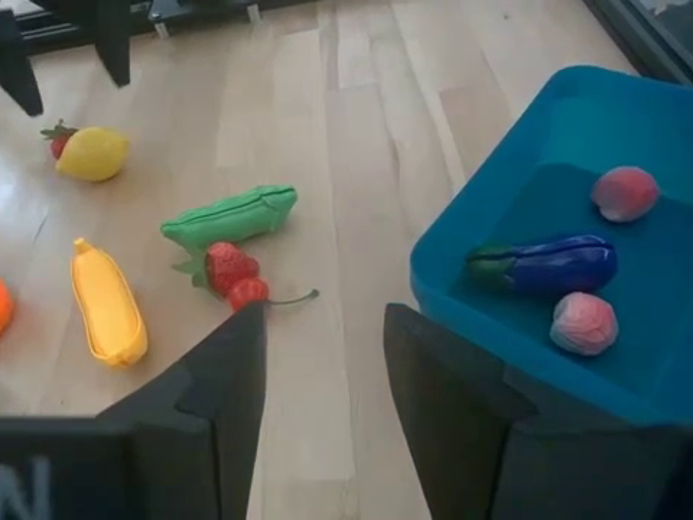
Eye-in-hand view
How far into the scene is the eggplant, counting from the camera in meters? Number only.
=> 0.251
To pick up the eggplant, how wide is it across in meters? Number only.
=> 0.029
